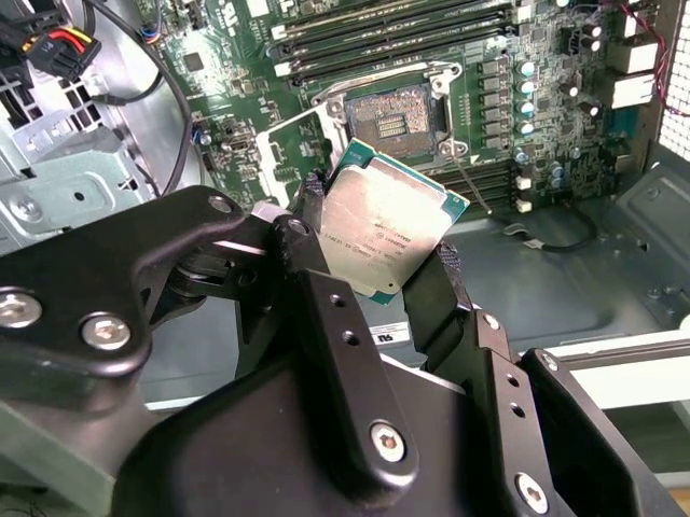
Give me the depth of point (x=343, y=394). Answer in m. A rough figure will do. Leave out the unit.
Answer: 0.07
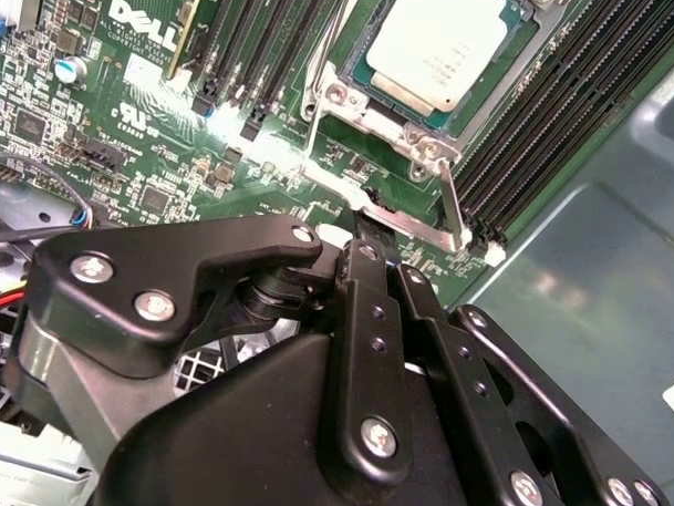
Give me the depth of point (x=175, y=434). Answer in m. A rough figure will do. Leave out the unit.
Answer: 0.06
